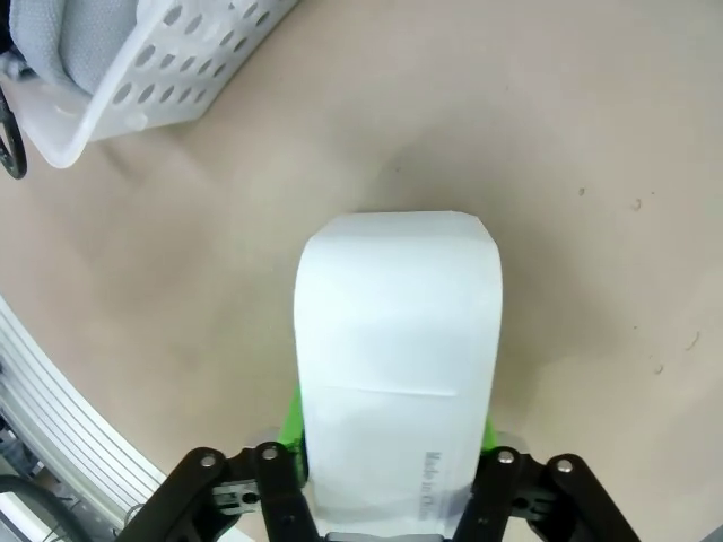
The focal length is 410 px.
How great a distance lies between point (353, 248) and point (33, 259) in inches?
8.59

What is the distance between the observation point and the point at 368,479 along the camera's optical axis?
0.099 metres

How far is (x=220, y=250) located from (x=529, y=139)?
13.0 centimetres

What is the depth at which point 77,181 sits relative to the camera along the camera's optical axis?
0.546 ft

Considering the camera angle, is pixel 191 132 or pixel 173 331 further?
pixel 173 331

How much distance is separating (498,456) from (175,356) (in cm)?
16.0

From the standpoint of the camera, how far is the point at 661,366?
153mm

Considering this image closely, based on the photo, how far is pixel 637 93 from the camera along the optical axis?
0.392 ft

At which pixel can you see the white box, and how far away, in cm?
(398, 340), 8.7 cm

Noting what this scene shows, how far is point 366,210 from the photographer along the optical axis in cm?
15.2

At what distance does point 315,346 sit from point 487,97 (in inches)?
4.15

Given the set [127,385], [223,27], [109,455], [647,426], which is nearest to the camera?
[223,27]

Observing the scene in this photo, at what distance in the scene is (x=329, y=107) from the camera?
0.141 meters

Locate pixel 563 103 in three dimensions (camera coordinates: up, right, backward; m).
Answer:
(0.065, 0.073, -0.127)

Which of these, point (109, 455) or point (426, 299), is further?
point (109, 455)

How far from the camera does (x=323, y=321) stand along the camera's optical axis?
0.290 ft

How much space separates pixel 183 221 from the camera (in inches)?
6.47

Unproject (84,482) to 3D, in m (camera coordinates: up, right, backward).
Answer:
(-0.337, -0.462, -0.506)
